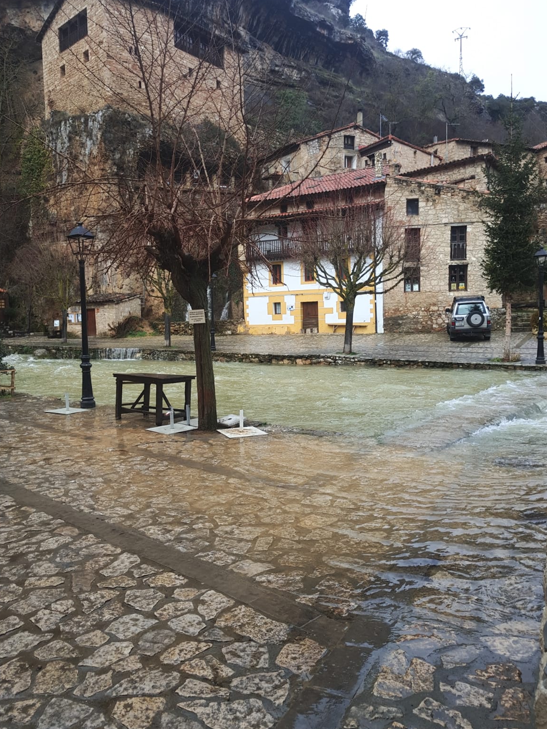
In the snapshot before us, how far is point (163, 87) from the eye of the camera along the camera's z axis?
7140 millimetres

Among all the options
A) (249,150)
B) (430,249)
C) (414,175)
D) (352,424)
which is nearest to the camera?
(249,150)

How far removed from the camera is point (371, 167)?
29.8 metres

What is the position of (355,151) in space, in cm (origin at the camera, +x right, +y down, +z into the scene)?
(618, -1600, 4135)

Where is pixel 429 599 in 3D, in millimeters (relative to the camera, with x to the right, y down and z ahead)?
(866, 1307, 3063)

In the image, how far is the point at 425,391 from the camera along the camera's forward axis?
12.7 m

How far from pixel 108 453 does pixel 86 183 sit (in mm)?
3318

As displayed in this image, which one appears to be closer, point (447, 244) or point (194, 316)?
point (194, 316)

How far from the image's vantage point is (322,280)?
105 feet

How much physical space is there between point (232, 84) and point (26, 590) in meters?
6.21

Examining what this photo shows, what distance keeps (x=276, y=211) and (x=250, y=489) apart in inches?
1180

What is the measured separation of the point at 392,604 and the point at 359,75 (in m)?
72.1

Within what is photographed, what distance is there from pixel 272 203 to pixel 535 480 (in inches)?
211

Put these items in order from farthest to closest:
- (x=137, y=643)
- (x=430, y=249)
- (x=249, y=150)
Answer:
(x=430, y=249)
(x=249, y=150)
(x=137, y=643)

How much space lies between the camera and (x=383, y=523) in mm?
4276

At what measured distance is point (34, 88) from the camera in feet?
146

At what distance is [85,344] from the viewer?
10.7 metres

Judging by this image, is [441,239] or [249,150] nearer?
[249,150]

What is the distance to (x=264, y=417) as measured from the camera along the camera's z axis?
9.79m

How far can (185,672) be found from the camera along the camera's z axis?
2449 mm

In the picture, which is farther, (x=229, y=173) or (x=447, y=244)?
(x=447, y=244)

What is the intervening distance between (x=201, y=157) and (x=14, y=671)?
6203 mm

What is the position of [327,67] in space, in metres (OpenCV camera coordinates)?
(5.97, -33.12, 61.55)
